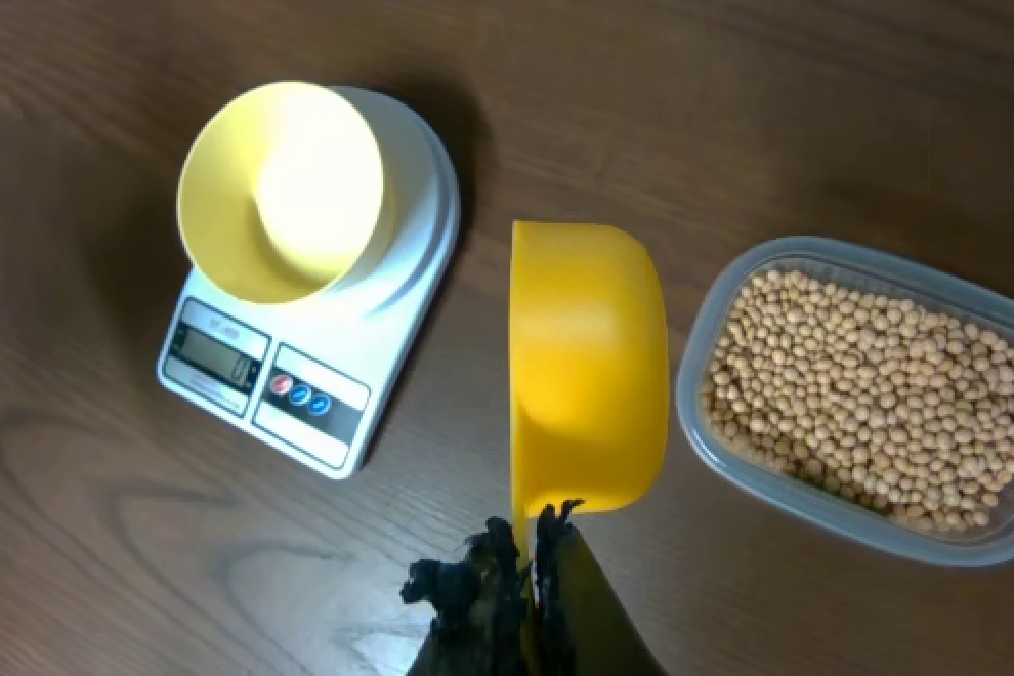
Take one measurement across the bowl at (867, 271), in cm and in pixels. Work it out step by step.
Physical size ~ 12.2 cm
Opposite edges: (836, 530), (936, 270)
Size in the image = sqrt((936 - 836)**2 + (530 - 270)**2) = 279 px
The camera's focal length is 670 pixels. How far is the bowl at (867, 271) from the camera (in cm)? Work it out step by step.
Distance from the camera = focal length * physical size / size in the image = 670 * 12.2 / 279 = 29.3 cm
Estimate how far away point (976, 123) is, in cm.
35.1
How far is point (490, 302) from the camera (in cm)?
40.0
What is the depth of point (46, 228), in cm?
47.4
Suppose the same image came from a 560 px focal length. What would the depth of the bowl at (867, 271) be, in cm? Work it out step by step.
Distance from the camera = focal length * physical size / size in the image = 560 * 12.2 / 279 = 24.5 cm
